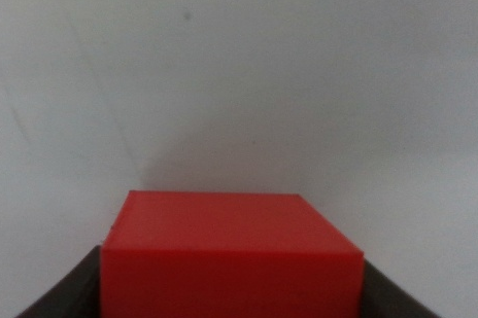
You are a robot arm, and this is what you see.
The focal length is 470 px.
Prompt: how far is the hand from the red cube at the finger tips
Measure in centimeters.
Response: approx. 2.4cm

